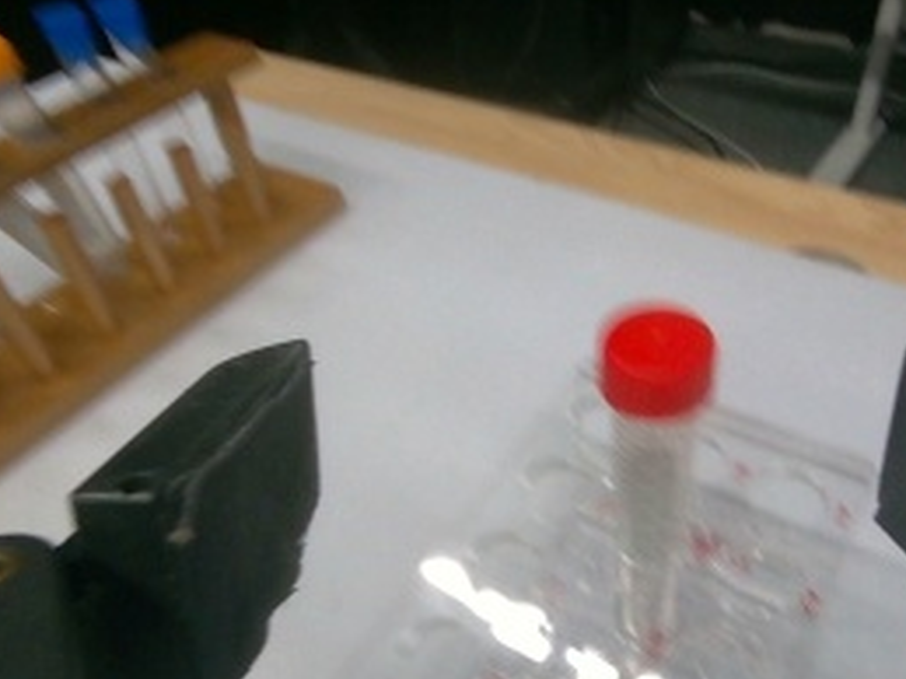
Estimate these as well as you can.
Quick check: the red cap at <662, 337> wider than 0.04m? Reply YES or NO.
NO.
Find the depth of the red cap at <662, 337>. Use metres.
0.135m.
